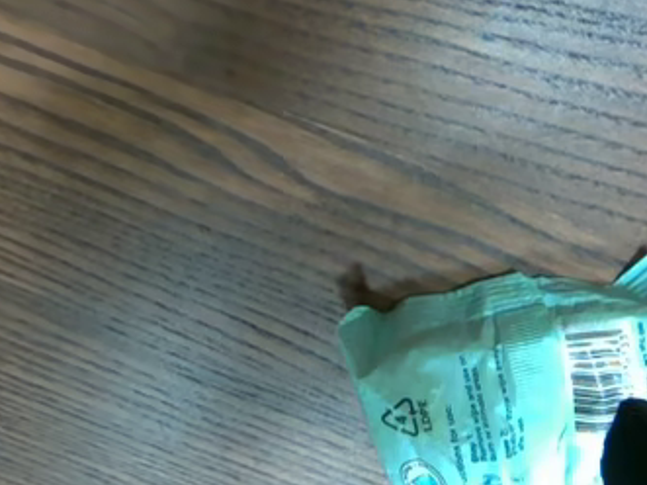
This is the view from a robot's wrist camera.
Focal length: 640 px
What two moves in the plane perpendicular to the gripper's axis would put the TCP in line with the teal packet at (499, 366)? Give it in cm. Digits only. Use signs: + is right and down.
+5.0, +2.6
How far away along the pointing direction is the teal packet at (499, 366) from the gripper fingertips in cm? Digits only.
4.4
